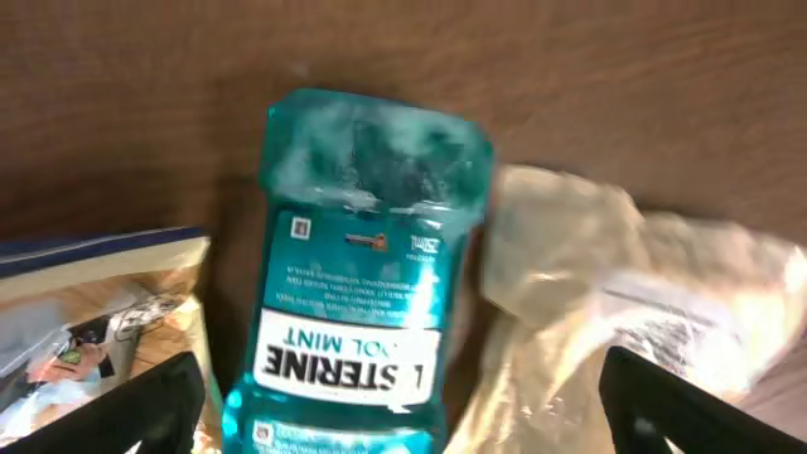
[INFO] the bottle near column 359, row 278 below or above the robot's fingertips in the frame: Above
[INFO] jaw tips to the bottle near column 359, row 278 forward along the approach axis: 3.2 cm
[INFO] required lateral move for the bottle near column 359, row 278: Left
